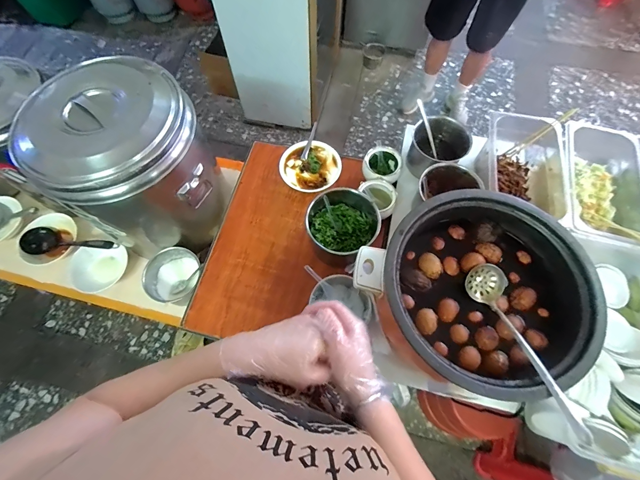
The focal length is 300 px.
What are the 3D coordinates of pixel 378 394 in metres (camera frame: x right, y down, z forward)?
(0.071, 0.187, 0.367)

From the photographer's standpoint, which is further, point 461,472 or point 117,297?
point 461,472

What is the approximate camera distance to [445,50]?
173.6cm

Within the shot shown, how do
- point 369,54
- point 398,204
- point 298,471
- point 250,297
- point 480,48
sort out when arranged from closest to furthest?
point 298,471 → point 250,297 → point 398,204 → point 480,48 → point 369,54

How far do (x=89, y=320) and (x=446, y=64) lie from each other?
102.78 inches

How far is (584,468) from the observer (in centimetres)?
76.6

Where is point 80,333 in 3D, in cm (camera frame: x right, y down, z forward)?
(-116.0, 45.2, 143.1)

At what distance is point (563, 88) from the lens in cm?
207.7

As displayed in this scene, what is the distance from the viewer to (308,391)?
418 millimetres

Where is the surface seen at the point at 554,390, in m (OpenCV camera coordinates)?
(0.348, 0.225, 0.462)

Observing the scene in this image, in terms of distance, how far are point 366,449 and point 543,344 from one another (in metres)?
0.444

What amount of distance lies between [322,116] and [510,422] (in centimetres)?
209.7

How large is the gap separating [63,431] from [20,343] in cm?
177.1

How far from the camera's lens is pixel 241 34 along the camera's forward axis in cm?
148.2

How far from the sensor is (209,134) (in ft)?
6.429

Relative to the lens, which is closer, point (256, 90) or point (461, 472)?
point (461, 472)

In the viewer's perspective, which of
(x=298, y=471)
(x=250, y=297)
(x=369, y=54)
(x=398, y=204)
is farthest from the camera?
(x=369, y=54)

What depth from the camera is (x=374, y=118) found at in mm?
1955

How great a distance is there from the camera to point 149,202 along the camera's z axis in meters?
0.885

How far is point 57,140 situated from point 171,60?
192.6 cm

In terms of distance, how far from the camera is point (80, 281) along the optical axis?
0.932 meters

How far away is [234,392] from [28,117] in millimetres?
762

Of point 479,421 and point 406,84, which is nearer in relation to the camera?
point 479,421
